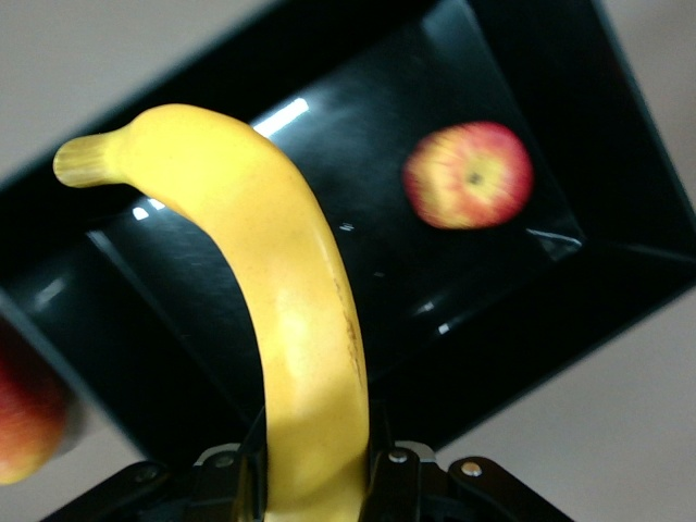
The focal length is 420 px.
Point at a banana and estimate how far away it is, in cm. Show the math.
Pixel: (295, 315)
Endpoints: (141, 113), (365, 483)
Size in the image = sqrt((365 - 141)^2 + (483 - 113)^2) = 433 px
True size: about 12.9 cm
Depth = focal length * true size / size in the image = 420 * 12.9 / 433 = 12.5 cm
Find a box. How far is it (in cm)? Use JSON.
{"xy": [587, 109], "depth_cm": 25.1}
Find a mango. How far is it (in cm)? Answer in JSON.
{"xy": [22, 413], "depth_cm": 26.9}
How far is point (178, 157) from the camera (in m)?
0.12
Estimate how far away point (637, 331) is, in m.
0.35
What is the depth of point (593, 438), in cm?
36.7
